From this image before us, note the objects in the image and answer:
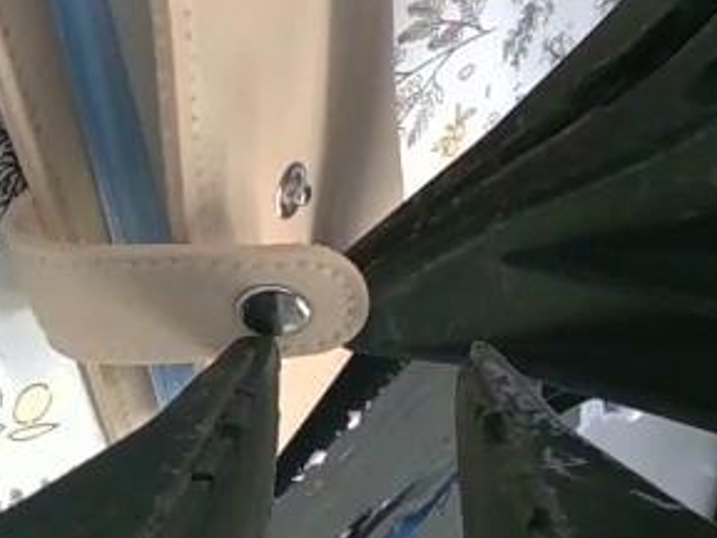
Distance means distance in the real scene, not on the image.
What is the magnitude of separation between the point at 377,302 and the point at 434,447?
0.15 m

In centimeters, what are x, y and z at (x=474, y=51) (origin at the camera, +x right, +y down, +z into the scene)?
(2.8, -5.3, 25.6)

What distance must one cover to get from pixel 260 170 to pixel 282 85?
13 millimetres

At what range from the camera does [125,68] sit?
0.459ft

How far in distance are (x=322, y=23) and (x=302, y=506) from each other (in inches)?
5.23

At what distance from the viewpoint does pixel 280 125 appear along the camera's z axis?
0.533ft

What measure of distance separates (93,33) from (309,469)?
14.3 centimetres

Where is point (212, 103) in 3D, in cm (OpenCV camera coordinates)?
(-1.9, -2.2, 14.4)

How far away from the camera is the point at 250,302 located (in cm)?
14.9

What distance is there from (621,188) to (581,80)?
0.85 inches

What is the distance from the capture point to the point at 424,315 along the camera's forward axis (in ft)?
0.56

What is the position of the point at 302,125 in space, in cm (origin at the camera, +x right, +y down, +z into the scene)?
(-0.9, -2.3, 17.0)

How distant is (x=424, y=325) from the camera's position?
0.17 m

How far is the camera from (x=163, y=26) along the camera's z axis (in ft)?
0.43

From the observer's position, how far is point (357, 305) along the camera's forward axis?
0.502 ft

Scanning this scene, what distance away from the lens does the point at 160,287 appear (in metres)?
0.15

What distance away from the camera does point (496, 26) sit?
262mm
